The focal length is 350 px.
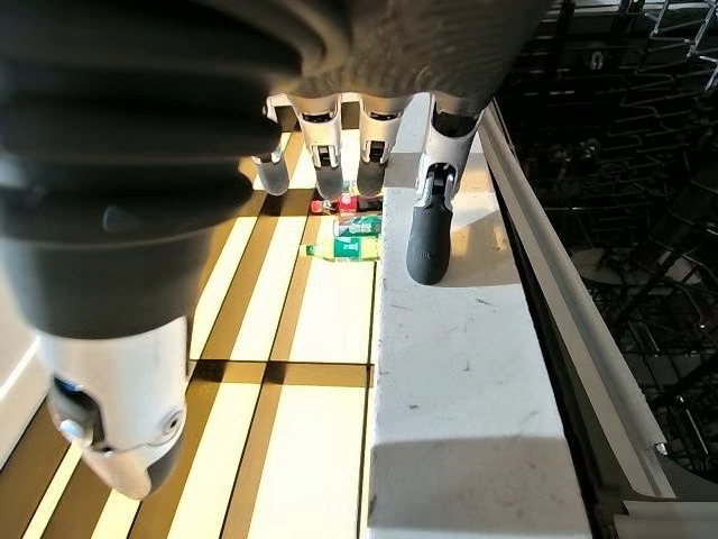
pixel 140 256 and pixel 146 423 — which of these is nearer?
pixel 140 256

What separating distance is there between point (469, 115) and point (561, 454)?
0.10 m

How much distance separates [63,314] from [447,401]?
0.08 meters

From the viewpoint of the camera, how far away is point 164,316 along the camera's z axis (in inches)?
2.93

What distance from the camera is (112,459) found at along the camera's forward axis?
85mm

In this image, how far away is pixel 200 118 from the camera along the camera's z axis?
6.3 centimetres

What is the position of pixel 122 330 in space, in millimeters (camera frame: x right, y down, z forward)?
(-44, 9, 71)

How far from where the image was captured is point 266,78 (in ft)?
0.22

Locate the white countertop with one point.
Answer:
[460, 359]

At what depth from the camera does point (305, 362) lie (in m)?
0.57

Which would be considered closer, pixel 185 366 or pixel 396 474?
pixel 396 474

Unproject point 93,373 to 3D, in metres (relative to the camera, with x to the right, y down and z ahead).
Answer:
(-0.051, 0.018, 0.074)

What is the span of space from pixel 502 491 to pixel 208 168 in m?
0.08

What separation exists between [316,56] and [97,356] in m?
0.07

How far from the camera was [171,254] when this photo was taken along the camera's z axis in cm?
6.9

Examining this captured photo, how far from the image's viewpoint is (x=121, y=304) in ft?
0.22

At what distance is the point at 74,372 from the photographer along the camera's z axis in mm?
73

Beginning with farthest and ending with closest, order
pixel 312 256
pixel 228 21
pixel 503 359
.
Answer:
pixel 312 256, pixel 503 359, pixel 228 21
